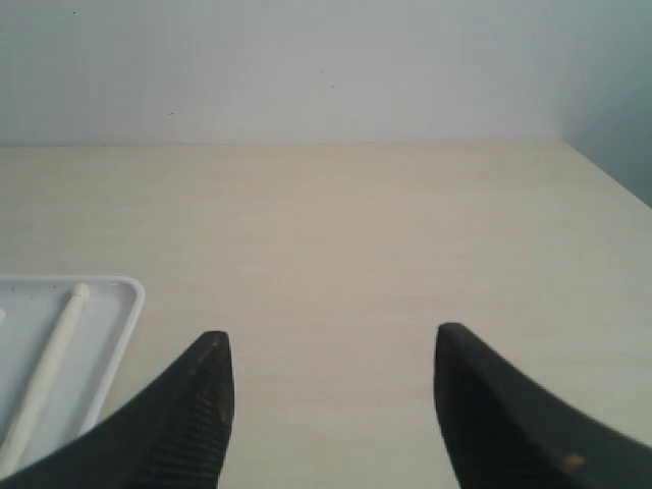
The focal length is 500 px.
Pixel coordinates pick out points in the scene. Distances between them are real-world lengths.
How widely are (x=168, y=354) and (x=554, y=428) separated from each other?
1.083ft

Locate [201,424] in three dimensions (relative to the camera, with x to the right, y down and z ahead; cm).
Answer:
(-1.9, 3.1, 7.8)

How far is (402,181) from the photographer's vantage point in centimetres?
61.2

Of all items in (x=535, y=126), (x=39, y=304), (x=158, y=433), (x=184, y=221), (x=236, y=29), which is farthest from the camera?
(x=535, y=126)

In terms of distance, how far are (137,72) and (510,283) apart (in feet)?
1.628

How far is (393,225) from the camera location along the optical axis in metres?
0.525

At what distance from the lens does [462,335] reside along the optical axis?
0.106 meters

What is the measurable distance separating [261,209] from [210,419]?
0.466 m

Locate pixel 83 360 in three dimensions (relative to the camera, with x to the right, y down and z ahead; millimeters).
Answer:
(-169, 95, 354)

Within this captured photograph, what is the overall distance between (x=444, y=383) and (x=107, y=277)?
1.273 ft

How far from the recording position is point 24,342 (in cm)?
36.5

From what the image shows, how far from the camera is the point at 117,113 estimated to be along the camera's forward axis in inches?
25.71

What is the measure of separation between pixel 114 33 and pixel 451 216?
0.443 m

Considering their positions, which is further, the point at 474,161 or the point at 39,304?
the point at 474,161

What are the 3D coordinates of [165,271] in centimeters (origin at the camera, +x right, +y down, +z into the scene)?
(-14.0, 4.1, 44.4)

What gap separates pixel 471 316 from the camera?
1.342 feet

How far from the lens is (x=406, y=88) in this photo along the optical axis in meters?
0.668

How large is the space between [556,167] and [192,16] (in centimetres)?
49.0

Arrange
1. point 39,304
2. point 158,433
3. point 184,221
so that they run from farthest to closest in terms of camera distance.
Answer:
1. point 184,221
2. point 39,304
3. point 158,433

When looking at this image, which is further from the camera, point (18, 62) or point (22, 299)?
point (18, 62)

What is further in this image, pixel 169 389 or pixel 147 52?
pixel 147 52

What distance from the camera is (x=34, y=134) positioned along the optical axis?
660 millimetres

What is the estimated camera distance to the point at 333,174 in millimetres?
622
